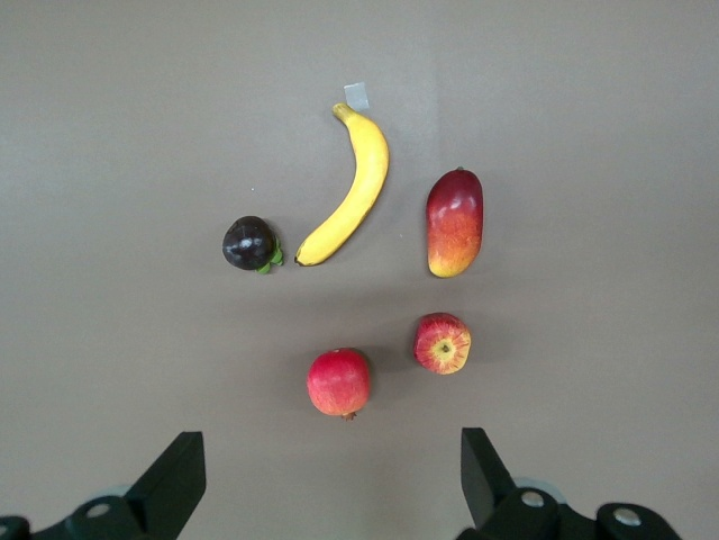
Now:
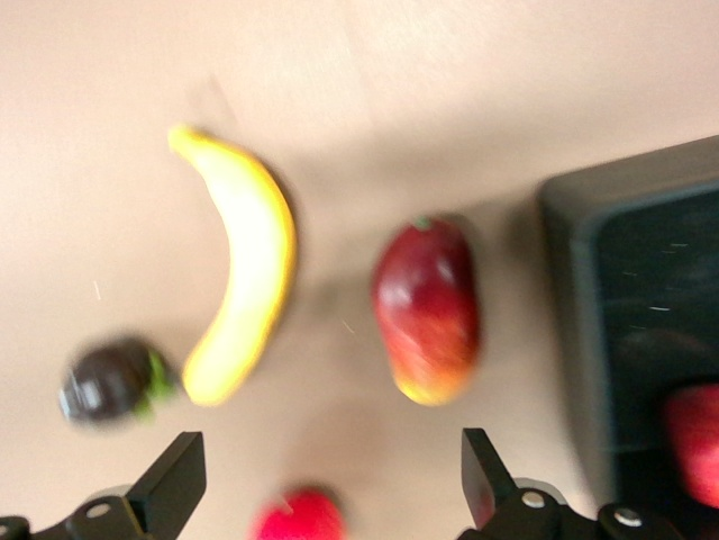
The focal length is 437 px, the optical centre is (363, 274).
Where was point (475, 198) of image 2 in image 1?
[484, 170]
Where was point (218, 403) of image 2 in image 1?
[304, 279]
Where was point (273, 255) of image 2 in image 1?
[377, 176]
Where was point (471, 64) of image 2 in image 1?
[492, 102]
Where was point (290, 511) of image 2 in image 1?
[336, 351]
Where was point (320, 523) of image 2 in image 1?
[359, 364]
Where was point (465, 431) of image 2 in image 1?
on the gripper
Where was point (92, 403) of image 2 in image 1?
[244, 244]
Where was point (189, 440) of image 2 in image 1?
on the gripper
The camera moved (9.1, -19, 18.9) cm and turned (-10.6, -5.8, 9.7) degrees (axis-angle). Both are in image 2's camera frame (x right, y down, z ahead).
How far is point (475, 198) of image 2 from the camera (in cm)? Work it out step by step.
In image 1: (484, 170)
Lens distortion: small
Corrected for the turn = (484, 170) rotated by (10.6, 5.8, -9.7) degrees = (515, 49)
Parallax in y = 49 - 198 = -149 px
Pixels from centre = 49 - 274 = -225 px
Depth = (focal length * move down - pixels from centre * move ahead) / parallax = (437 * (-19) - (-225) * 18.9) / (-149) = (-8303 - (-4252.5)) / (-149) = -4050.5 / (-149) = 27.2 cm
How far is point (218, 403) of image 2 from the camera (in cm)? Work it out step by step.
In image 1: (304, 279)
Lens distortion: small
Corrected for the turn = (304, 279) rotated by (10.6, 5.8, -9.7) degrees = (343, 204)
Parallax in y = 204 - 403 = -199 px
Pixels from centre = 204 - 274 = -70 px
Depth = (focal length * move down - pixels from centre * move ahead) / parallax = (437 * (-19) - (-70) * 18.9) / (-199) = (-8303 - (-1323)) / (-199) = -6980 / (-199) = 35.1 cm
